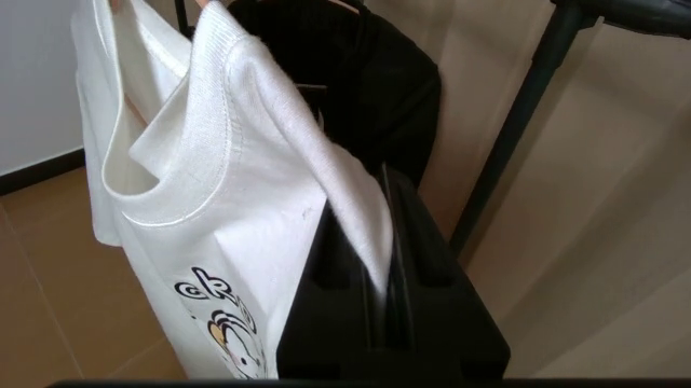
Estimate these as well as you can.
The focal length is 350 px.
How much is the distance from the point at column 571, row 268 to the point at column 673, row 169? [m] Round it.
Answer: They're about 0.24 meters apart.
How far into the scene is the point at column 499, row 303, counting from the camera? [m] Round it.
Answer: Depth: 0.77 meters.
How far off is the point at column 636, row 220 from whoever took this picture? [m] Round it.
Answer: 0.50 meters from the camera.
